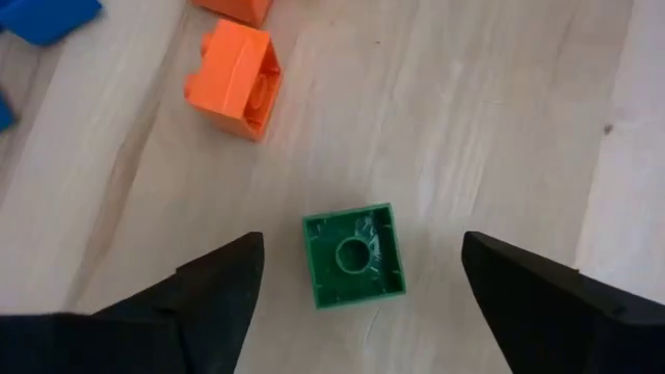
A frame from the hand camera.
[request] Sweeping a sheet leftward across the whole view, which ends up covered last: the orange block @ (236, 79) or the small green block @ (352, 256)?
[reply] the orange block
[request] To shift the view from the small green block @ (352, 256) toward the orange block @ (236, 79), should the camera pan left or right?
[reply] left
